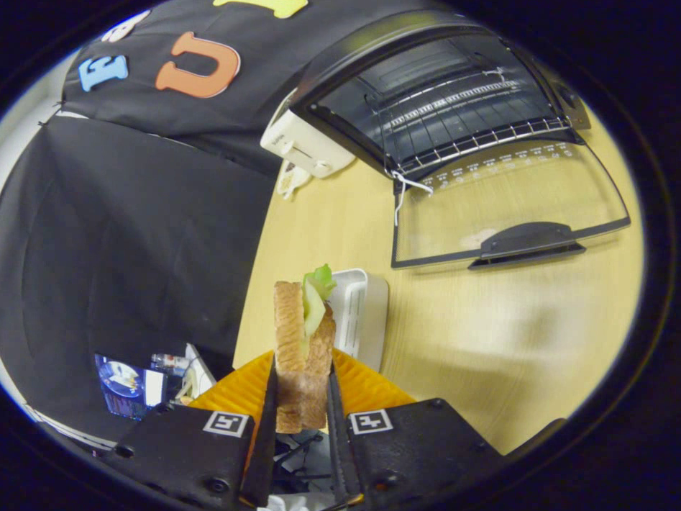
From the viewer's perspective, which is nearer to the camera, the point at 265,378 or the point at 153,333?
the point at 265,378

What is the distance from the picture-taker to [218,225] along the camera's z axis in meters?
0.801

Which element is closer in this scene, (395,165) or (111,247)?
(395,165)

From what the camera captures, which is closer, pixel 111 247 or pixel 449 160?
pixel 449 160

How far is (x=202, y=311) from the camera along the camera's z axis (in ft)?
2.636

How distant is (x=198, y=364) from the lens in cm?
56.8

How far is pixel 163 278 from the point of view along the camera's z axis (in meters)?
0.706

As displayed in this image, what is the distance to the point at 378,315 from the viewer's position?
23.0cm

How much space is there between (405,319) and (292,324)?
149mm

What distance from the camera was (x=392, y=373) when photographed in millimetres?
207

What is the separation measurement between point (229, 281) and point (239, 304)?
4.96 inches

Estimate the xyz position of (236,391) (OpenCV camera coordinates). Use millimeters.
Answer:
(-44, 70, 81)

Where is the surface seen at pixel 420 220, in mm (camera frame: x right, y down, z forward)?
(93, -46, 258)

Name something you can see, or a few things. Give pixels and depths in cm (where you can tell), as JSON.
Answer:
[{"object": "white box", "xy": [303, 145], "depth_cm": 33.8}, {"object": "sandwich", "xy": [303, 348], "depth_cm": 10.8}, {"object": "pale wooden table", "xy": [482, 335], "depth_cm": 16.4}, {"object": "toaster oven", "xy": [440, 89]}, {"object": "orange ridged plate", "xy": [239, 391], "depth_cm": 8.1}, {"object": "white slotted tray", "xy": [364, 312], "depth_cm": 21.6}]

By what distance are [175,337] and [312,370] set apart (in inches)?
38.31

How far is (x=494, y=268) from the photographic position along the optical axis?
7.02 inches

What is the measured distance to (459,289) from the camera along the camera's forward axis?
0.198 m

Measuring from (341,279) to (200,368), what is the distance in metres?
0.602
